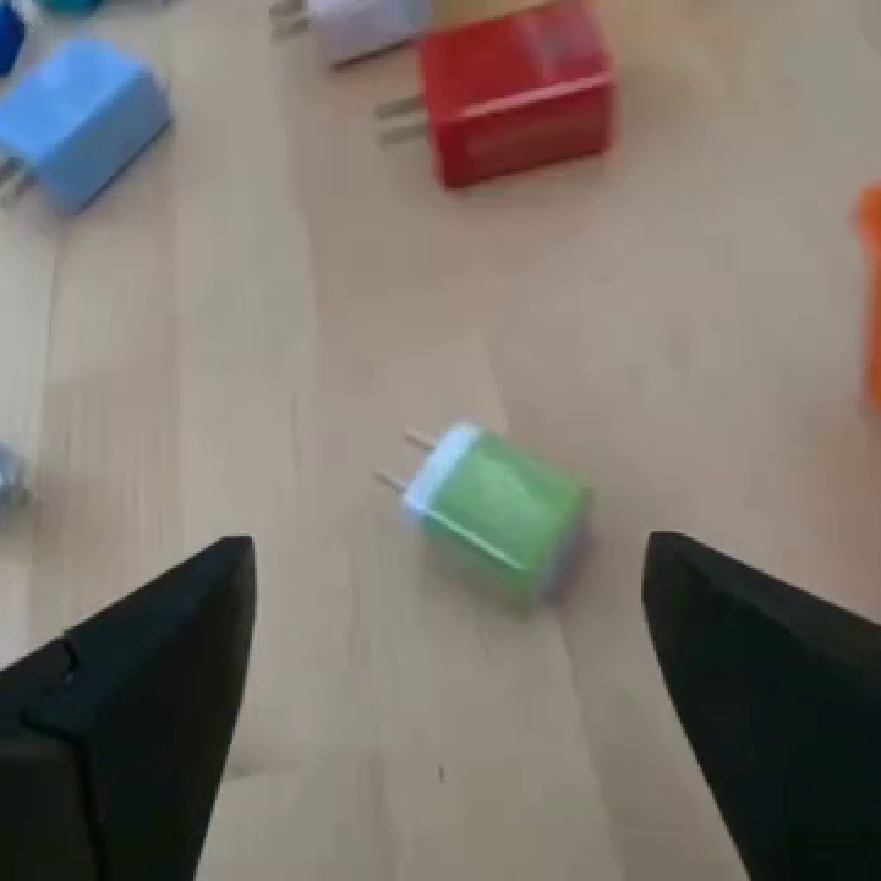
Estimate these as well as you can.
[request] Does the light blue block @ (x=79, y=118) sit sideways between the green charger @ (x=498, y=505) and the image's right edge?
[reply] no
[request] If you cut the photo vertically between the light blue block @ (x=79, y=118) and the green charger @ (x=498, y=505), would the green charger @ (x=498, y=505) be on the right-hand piece?
[reply] yes
[request] Suppose one were moved onto the camera's line of sight to the other, both keeping their distances. Which of the green charger @ (x=498, y=505) or the light blue block @ (x=79, y=118) would do the blocking?
[reply] the green charger
[request] Suppose the light blue block @ (x=79, y=118) and the green charger @ (x=498, y=505) traded spots. Would the light blue block @ (x=79, y=118) then be farther from the camera than the green charger @ (x=498, y=505)?
[reply] no
